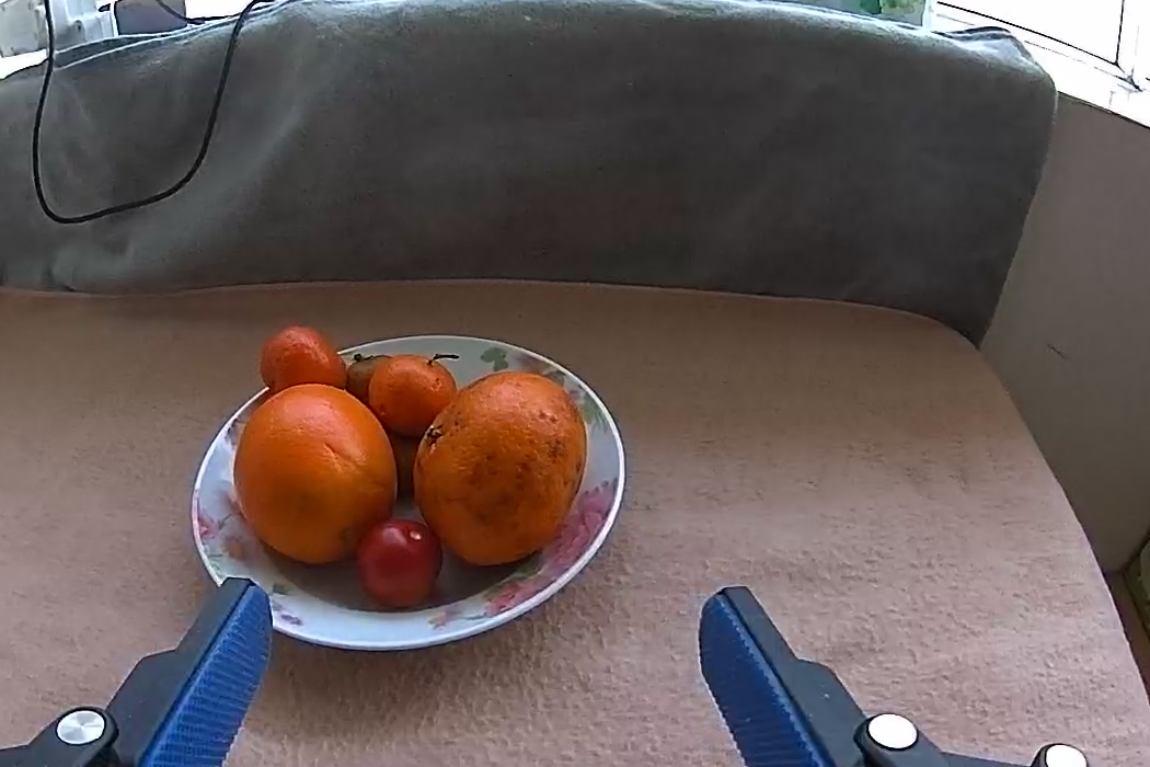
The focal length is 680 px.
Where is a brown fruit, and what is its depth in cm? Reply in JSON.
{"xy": [502, 461], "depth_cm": 22.2}
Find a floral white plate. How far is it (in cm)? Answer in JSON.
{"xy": [319, 605], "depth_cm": 23.8}
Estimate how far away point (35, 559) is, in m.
0.279
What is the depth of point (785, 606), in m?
0.236
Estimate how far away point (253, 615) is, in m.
0.107
